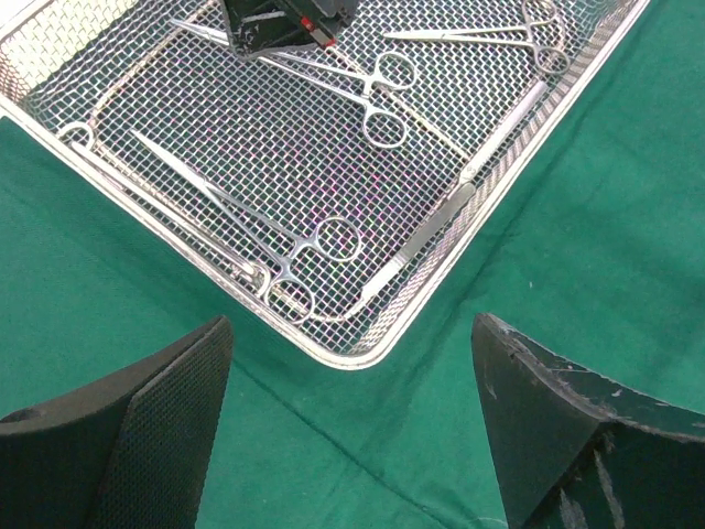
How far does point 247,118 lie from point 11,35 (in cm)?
12.9

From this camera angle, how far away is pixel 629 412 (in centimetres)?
7.4

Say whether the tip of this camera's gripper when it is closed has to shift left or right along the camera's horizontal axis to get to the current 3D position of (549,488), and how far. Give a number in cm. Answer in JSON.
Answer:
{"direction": "right", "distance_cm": 3.8}

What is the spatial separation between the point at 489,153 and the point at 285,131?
13.9 centimetres

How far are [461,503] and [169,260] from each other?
22.6 centimetres

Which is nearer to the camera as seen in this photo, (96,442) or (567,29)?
(96,442)

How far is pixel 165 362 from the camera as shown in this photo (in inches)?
4.01

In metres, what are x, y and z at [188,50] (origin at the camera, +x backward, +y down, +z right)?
(-0.312, -0.142, -0.108)

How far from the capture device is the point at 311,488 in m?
0.27

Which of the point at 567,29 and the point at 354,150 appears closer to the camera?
the point at 354,150

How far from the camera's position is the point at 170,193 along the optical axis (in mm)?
292

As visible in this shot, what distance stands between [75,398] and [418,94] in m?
0.30

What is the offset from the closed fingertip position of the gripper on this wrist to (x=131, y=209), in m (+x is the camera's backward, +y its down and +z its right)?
(-0.071, -0.045, -0.102)

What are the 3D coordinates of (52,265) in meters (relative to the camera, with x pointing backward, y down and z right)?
(-0.274, 0.000, -0.175)

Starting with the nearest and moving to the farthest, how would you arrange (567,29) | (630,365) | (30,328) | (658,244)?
(30,328) < (630,365) < (658,244) < (567,29)

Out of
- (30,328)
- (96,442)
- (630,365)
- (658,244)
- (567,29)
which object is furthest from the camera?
(567,29)

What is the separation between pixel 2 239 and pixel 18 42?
11.0cm

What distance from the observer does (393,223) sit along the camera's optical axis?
307mm

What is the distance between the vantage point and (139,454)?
83mm

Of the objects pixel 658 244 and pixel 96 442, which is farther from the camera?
pixel 658 244

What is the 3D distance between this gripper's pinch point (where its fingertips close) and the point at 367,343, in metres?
0.11

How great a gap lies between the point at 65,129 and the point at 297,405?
0.698 feet

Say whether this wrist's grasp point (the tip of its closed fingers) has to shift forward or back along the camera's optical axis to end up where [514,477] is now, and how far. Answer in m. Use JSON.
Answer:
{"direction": "back", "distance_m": 0.040}

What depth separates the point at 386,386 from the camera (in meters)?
0.29

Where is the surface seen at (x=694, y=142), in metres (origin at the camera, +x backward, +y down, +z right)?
(-0.362, -0.094, 0.263)

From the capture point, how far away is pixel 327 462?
0.27 metres

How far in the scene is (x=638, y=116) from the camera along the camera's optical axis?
1.180 feet
